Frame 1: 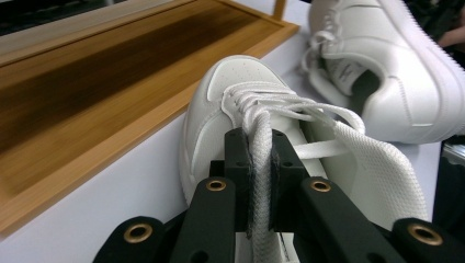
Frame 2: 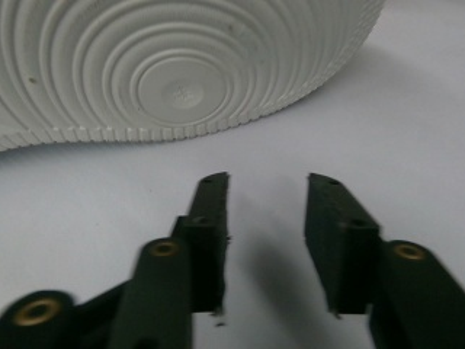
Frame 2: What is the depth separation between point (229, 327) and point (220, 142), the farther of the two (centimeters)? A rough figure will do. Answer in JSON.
{"answer_cm": 4}
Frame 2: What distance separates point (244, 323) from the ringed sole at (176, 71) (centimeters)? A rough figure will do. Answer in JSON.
{"answer_cm": 10}
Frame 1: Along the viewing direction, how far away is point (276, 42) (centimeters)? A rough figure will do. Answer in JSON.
{"answer_cm": 38}
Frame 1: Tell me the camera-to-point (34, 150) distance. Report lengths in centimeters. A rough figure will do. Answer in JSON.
{"answer_cm": 21}
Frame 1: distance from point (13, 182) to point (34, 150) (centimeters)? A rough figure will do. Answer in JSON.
{"answer_cm": 3}
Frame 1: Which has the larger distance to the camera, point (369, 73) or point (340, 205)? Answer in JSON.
{"answer": "point (369, 73)"}
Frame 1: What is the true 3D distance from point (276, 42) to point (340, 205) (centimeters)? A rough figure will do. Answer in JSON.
{"answer_cm": 36}
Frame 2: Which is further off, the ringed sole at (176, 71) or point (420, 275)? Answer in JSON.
{"answer": "ringed sole at (176, 71)"}
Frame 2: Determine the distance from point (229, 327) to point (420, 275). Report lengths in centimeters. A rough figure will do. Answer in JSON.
{"answer_cm": 8}
